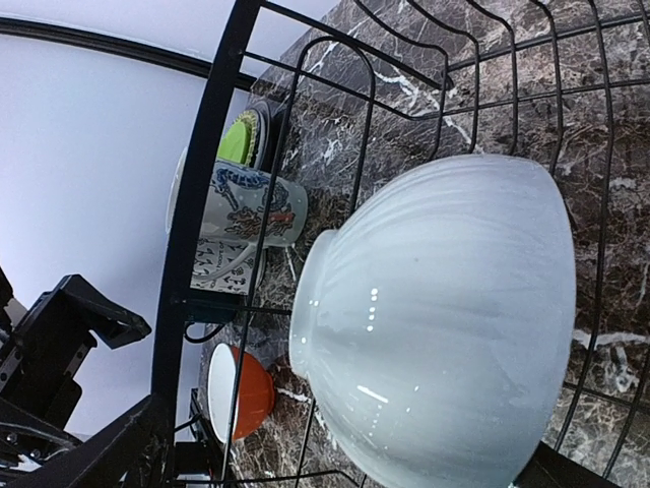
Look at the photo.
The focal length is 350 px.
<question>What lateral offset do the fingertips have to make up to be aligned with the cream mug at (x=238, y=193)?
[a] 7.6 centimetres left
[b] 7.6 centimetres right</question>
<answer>a</answer>
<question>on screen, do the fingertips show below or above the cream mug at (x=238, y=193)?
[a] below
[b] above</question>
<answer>a</answer>
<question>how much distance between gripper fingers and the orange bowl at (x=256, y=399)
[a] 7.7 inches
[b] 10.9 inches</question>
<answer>b</answer>
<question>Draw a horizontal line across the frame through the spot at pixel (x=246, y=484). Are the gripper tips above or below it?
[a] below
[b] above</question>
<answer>b</answer>
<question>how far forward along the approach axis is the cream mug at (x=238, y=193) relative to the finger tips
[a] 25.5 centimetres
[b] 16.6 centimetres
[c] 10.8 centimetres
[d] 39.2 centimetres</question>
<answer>a</answer>
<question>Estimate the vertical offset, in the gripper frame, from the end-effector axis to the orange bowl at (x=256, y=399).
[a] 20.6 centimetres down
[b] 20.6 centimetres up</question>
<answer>a</answer>
